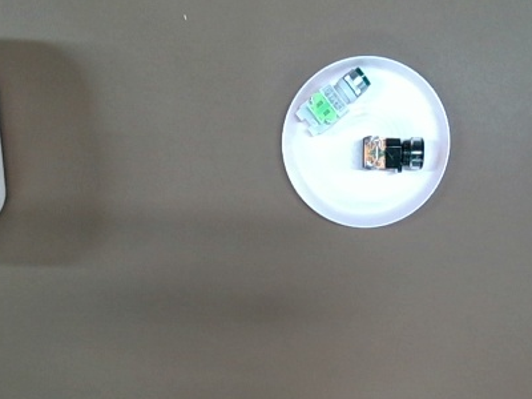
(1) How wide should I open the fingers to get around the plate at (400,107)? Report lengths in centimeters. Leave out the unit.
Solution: 18.4
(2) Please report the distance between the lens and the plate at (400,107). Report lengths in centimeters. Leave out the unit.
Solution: 56.9
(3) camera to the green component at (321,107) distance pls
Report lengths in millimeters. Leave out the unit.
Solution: 546
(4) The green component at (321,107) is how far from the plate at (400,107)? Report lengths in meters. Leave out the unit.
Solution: 0.091
